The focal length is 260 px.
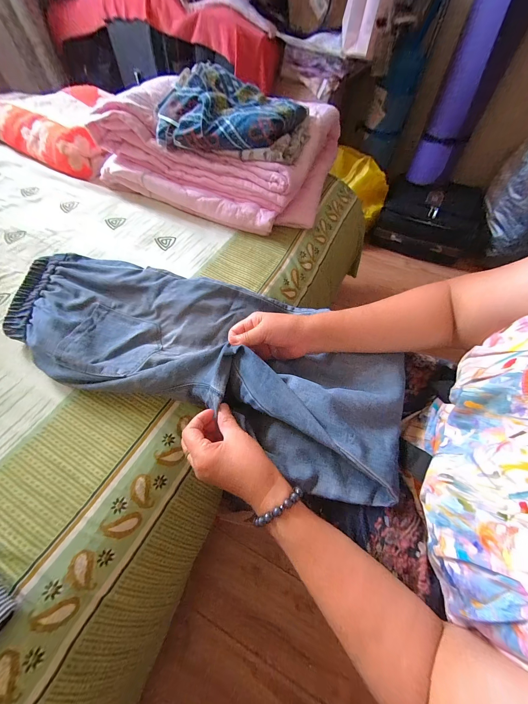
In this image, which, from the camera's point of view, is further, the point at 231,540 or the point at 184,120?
the point at 231,540

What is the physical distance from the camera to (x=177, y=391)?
0.37 m

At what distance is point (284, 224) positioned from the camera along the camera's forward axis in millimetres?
629

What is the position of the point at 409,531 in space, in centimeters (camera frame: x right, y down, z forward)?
(17.3, 21.4, 30.4)

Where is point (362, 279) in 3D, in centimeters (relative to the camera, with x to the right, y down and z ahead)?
(46.8, -34.3, 121.3)

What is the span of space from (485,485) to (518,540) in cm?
4.7

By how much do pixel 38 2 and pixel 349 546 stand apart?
2307mm

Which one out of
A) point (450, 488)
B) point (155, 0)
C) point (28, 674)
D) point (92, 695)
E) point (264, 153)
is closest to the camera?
point (450, 488)

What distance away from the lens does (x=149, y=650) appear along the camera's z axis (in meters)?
0.37

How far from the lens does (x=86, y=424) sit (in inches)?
14.95

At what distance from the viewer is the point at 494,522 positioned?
18.9cm

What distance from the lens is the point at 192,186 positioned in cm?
62.5

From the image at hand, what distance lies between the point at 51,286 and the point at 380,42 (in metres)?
1.34

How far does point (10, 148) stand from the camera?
2.564 ft

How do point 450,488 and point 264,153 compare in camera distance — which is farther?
point 264,153

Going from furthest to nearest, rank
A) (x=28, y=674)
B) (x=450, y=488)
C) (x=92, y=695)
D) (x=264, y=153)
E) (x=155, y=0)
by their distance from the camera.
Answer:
(x=155, y=0) → (x=264, y=153) → (x=92, y=695) → (x=28, y=674) → (x=450, y=488)

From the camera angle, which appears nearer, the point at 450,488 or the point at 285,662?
the point at 450,488

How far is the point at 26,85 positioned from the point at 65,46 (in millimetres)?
364

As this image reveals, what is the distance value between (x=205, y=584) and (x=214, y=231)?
87.3cm

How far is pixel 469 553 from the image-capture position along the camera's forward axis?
0.20 m

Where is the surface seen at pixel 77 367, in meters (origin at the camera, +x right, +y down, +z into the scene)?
(-0.269, 0.022, 0.367)

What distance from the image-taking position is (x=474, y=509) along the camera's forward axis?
0.668 ft

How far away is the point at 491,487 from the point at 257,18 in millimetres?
1553
